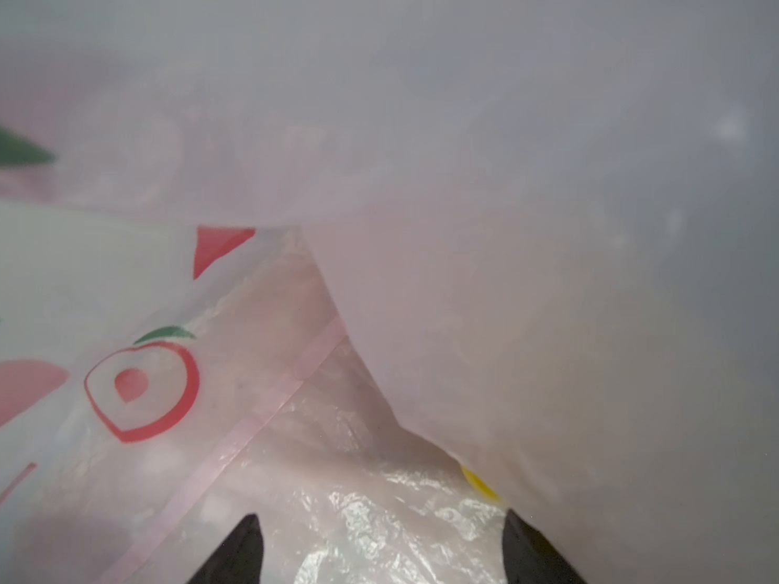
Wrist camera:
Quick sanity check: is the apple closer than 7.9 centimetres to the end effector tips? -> no
